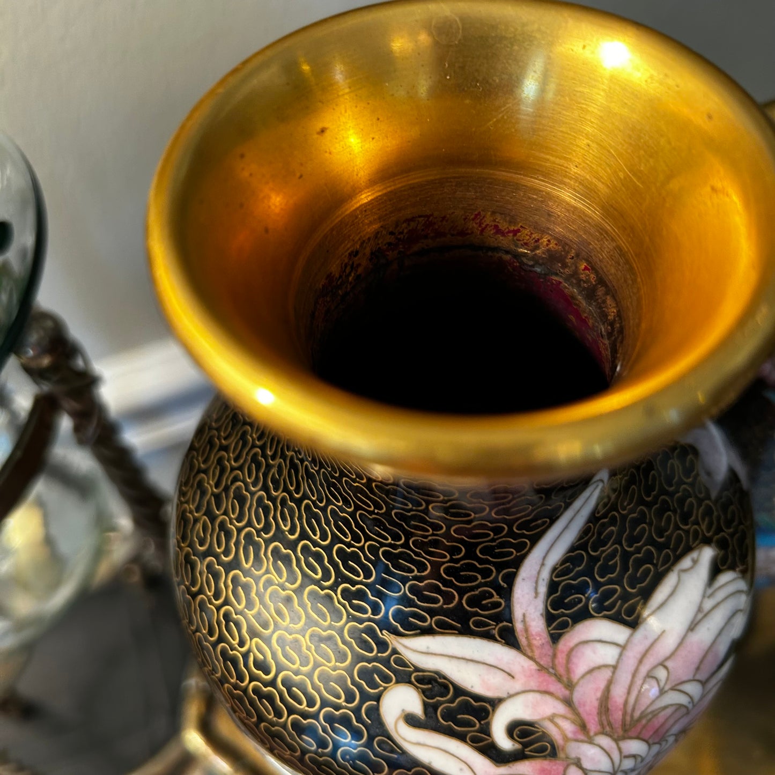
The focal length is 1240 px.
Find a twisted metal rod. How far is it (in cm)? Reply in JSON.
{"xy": [89, 416], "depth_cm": 42.6}
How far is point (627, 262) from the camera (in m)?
0.314
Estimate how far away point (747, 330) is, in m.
0.265
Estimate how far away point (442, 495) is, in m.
0.295
